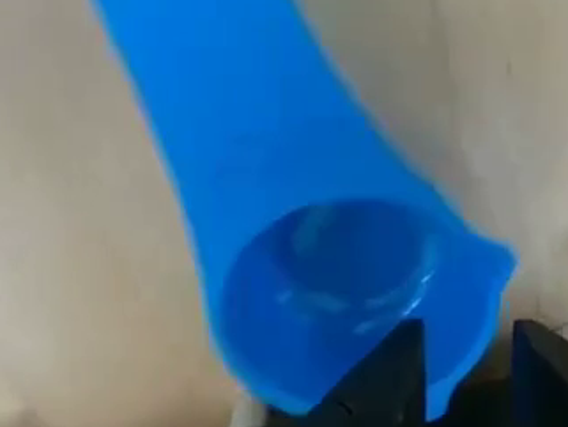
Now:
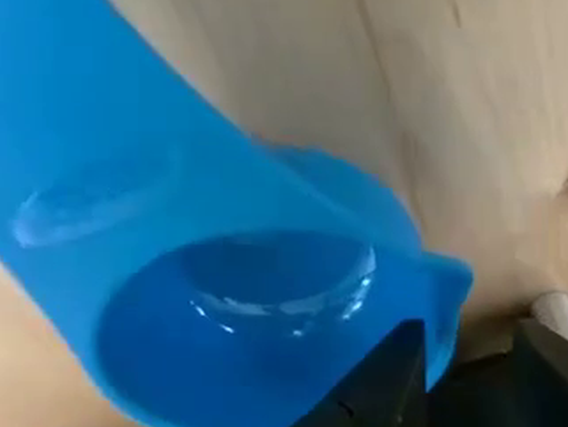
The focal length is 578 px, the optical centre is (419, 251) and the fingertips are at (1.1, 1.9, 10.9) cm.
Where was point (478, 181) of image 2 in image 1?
[515, 213]
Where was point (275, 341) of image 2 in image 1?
[343, 332]
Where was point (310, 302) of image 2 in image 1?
[377, 295]
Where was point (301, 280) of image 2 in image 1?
[373, 273]
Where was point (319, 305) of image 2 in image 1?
[384, 299]
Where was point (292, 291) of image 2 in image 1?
[364, 283]
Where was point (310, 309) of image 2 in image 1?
[377, 302]
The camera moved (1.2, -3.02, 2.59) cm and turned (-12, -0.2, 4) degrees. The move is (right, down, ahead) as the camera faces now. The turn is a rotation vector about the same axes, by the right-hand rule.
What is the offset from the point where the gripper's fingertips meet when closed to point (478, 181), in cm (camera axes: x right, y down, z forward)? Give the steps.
In image 1: (515, 213)
Lens distortion: small
With the camera's turn undone = (515, 213) rotated by (12, 0.2, -4) degrees = (513, 81)
Shift in y = 81 - 181 = -100 px
Pixels from centre = 81 - 251 = -170 px
Depth = (focal length * move down - pixels from centre * move ahead) / shift = (578 * (-3.02) - (-170) * 2.59) / (-100) = (-1745.56 - (-440.3)) / (-100) = -1305.26 / (-100) = 13.1 cm
Right of the camera = (x - centre x) * depth / focal length = (478 - 419) * 13.1 / 578 = 1.3 cm
Down from the camera = (y - centre y) * depth / focal length = (181 - 251) * 13.1 / 578 = -1.6 cm
Offset = (right, down, depth) - fingertips = (1.3, -1.6, 13.1) - (1.1, 1.9, 10.9) = (0.2, -3.5, 2.2) cm
Is that point where the fingertips would close? no
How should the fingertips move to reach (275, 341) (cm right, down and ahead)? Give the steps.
In image 1: (343, 332)
Lens distortion: small
With the camera's turn undone = (343, 332) rotated by (12, 0.2, -4) degrees = (347, 215)
Shift in y = 215 - 341 = -126 px
Pixels from centre = 215 - 251 = -36 px
Depth = (focal length * move down - pixels from centre * move ahead) / shift = (578 * (-3.02) - (-36) * 2.59) / (-126) = (-1745.56 - (-93.24)) / (-126) = -1652.32 / (-126) = 13.1 cm
Right of the camera = (x - centre x) * depth / focal length = (275 - 419) * 13.1 / 578 = -3.3 cm
Down from the camera = (y - centre y) * depth / focal length = (341 - 251) * 13.1 / 578 = 2.0 cm
Offset = (right, down, depth) - fingertips = (-3.3, 2.0, 13.1) - (1.1, 1.9, 10.9) = (-4.4, 0.1, 2.2) cm
Is that point where the fingertips would close? no
